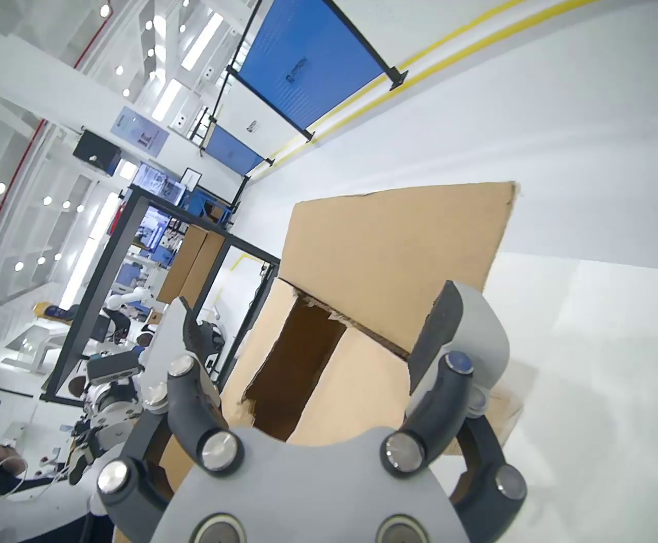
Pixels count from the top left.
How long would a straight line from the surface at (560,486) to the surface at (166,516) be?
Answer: I get 30.3 centimeters.
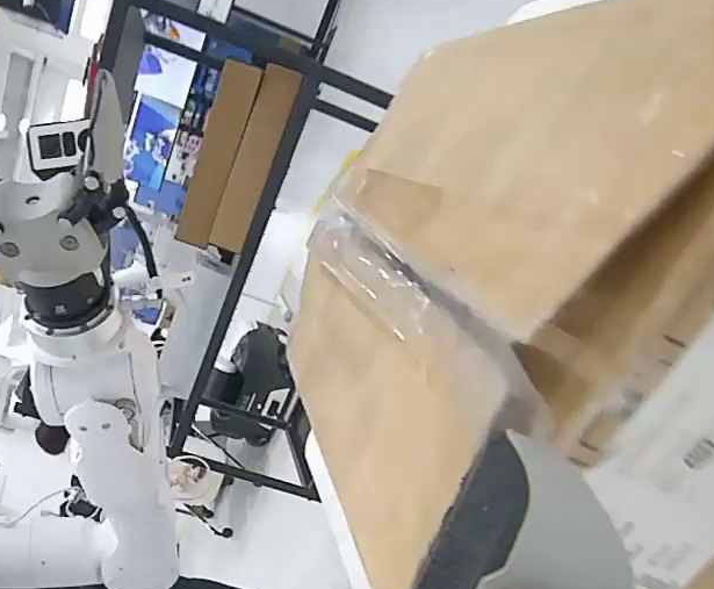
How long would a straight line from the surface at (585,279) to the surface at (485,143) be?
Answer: I get 12.7 centimeters.
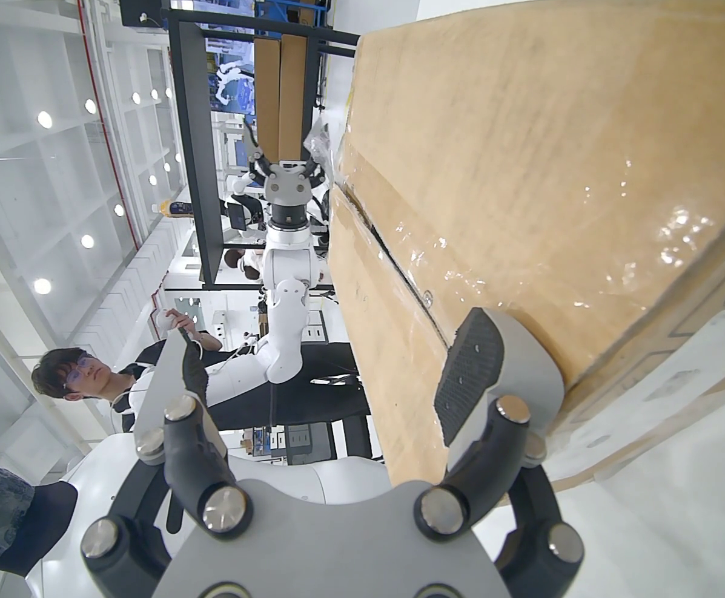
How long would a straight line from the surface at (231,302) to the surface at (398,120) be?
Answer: I get 521.8 centimeters.
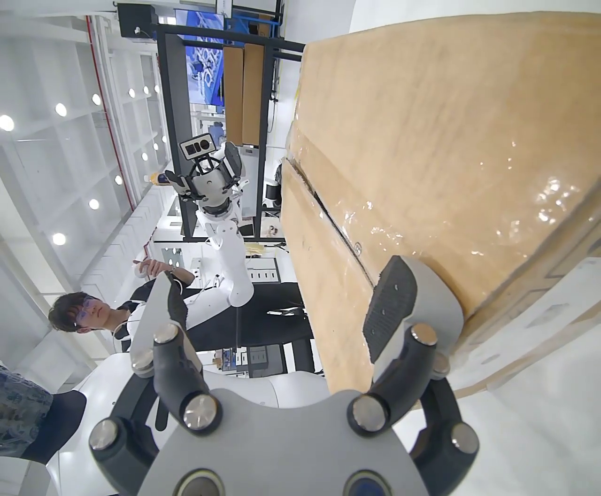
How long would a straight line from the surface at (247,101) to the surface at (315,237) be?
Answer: I get 78.3 centimeters.
